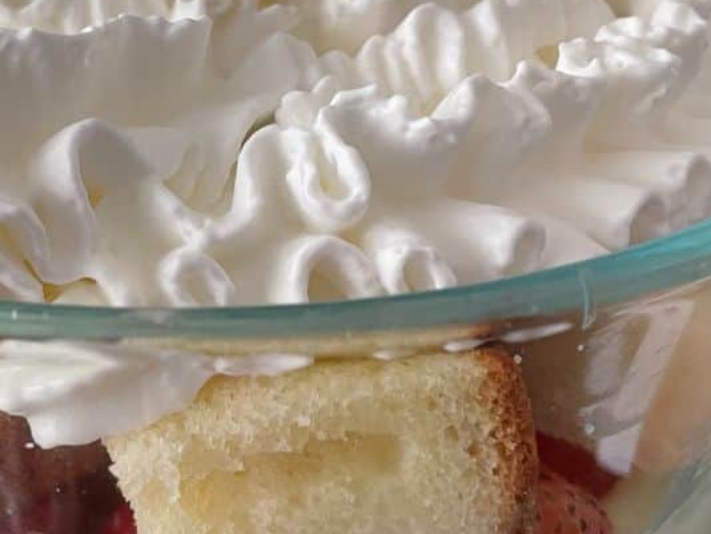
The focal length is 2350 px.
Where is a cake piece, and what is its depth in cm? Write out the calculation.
Location: (329, 468)
Endpoints: (133, 508), (533, 432)
Span in pixels = sqrt((533 - 133)**2 + (508 - 432)**2) = 407 px
True span ~ 3.9 cm
Distance = focal length * true span / span in pixels = 2350 * 3.9 / 407 = 22.5 cm
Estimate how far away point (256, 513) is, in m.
0.227
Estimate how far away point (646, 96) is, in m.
0.255
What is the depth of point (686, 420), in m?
0.245
